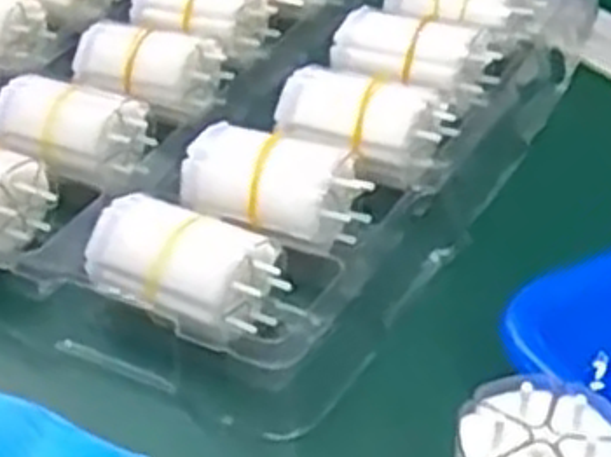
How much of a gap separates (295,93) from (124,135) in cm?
7.0

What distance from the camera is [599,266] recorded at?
0.366 m

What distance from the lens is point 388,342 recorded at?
1.257ft

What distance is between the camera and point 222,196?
420 mm

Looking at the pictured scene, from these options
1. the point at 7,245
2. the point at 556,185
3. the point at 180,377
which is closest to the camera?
the point at 180,377

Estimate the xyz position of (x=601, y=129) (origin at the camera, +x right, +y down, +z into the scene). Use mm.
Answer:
(127, -43, 512)

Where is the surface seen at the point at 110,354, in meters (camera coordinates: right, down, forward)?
(-0.066, 0.043, 0.380)

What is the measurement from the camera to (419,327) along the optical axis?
0.392 m

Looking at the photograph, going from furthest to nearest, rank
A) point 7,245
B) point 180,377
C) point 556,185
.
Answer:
1. point 556,185
2. point 7,245
3. point 180,377

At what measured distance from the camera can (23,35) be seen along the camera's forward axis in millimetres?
512

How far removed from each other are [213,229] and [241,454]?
2.89 inches

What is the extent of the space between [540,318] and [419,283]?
0.060 metres

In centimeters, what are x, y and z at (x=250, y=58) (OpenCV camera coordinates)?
(-2.5, -7.7, 51.5)

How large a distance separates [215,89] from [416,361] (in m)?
0.162

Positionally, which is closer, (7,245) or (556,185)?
(7,245)

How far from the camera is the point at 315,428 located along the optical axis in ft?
1.154

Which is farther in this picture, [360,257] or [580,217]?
[580,217]

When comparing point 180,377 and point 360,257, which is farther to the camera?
point 360,257

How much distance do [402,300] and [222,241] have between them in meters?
0.070

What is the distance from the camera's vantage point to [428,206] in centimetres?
43.3

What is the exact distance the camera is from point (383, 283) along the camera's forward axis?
40.2 centimetres

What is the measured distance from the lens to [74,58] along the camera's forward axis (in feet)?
1.602

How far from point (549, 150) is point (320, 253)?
126mm
